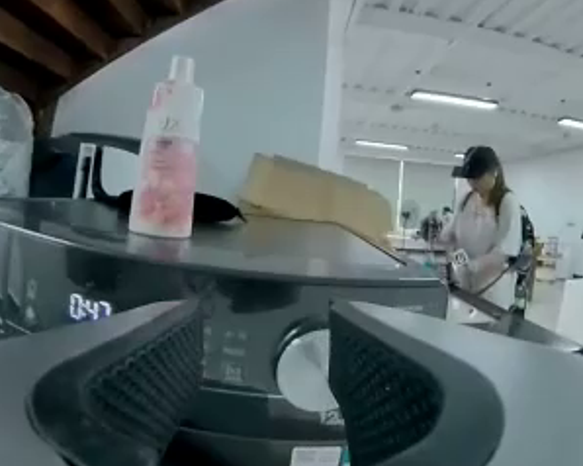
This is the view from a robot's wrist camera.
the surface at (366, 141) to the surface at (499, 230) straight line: 3.610 meters
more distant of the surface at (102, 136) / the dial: The surface at (102, 136)
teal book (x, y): Can't see any teal book
